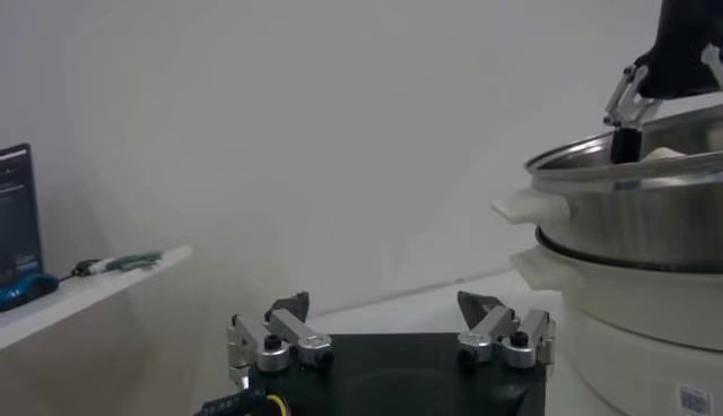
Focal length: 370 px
Query: What's the z-distance of the spot at (116, 383) from the camera in cm?
Result: 80.3 centimeters
Query: Guess how far the spot at (602, 271) is from the lens. I need it in cm.
Result: 27.3 centimeters
Query: How far from the camera would you say the spot at (45, 304) is in cm?
Result: 40.9 centimeters
